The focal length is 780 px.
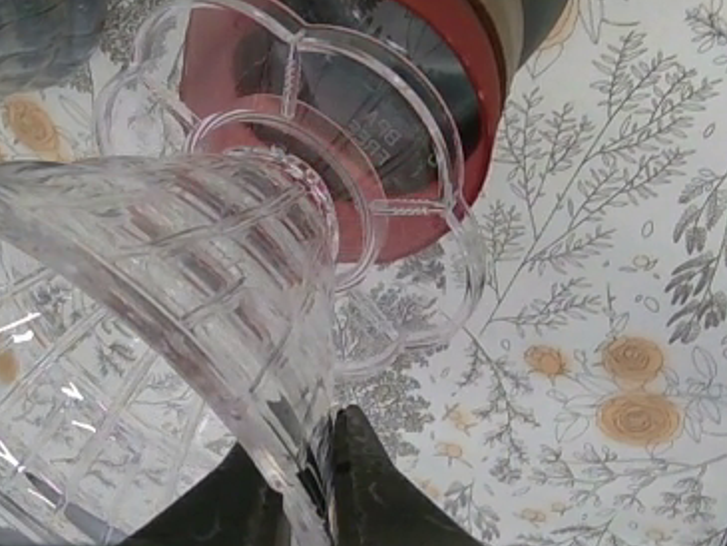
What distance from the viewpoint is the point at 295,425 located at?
110 mm

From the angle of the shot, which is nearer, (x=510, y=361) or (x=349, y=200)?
(x=349, y=200)

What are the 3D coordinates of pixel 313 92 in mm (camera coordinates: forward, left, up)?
(167, 11, 38)

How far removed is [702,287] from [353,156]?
0.710 ft

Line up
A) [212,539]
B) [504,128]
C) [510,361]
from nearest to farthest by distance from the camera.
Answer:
[212,539]
[504,128]
[510,361]

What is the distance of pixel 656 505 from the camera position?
16.69 inches

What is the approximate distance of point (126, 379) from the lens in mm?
171

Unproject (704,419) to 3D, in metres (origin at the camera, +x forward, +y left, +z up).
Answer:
(0.376, -0.163, -0.070)

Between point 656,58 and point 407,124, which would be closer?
point 407,124

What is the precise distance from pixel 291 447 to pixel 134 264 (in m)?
0.033

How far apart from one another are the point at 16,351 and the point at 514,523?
1.231ft

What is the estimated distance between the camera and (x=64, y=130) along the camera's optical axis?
1.224 feet

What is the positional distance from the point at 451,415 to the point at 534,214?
0.461 ft

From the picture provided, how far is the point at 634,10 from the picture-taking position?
271 mm

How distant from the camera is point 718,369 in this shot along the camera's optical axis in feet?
1.166

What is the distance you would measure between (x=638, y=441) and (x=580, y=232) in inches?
5.21

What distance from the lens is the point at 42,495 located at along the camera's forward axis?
16.8 centimetres

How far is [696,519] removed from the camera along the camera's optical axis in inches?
16.66

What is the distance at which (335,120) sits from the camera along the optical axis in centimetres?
17.0

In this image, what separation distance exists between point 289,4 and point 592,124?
169mm

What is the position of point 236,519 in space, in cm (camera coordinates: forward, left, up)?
(8.5, 1.4, -2.8)

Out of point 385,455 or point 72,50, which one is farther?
point 72,50

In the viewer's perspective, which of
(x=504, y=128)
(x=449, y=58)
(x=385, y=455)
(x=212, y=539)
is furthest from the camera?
(x=504, y=128)
